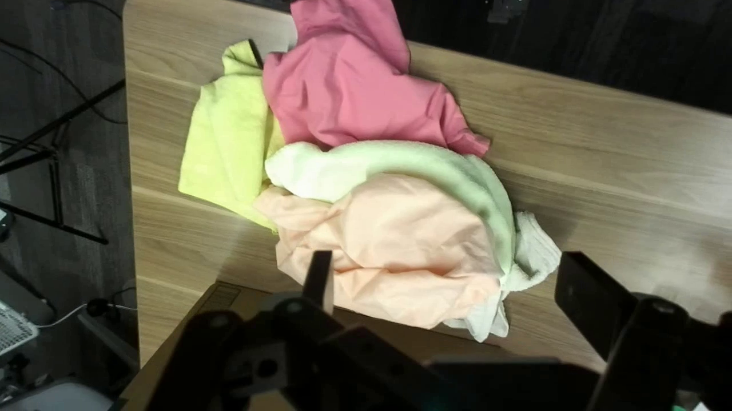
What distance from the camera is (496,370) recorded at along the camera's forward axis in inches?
3.69

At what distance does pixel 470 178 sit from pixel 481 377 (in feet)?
1.276

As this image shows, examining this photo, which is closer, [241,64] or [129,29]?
[241,64]

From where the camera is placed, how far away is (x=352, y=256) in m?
0.508

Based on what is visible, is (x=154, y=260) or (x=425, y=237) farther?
(x=154, y=260)

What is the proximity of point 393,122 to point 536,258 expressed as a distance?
0.764 ft

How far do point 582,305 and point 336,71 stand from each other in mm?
386

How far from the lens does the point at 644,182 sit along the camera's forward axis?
1.640 feet

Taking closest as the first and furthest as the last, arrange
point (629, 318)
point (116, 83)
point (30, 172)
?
point (629, 318), point (116, 83), point (30, 172)

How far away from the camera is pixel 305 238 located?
54.5cm

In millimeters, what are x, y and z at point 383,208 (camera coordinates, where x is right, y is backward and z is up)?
(17, -461, 0)

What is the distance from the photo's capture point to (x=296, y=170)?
519 millimetres

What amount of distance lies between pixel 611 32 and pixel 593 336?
126.8 cm

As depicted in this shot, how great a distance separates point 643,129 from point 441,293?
297mm

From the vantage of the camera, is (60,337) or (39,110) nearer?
(39,110)

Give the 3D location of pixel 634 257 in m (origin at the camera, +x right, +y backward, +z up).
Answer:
(0.343, -0.539, -0.063)

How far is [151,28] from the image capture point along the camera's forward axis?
518mm

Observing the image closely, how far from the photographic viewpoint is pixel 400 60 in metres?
0.479

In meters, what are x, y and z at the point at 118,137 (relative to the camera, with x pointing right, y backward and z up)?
(-0.865, -1.457, 0.247)

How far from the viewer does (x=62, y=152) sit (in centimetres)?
151.9

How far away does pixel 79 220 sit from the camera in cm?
163.9

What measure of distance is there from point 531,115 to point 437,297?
238 millimetres

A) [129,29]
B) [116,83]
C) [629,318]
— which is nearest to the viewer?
[629,318]
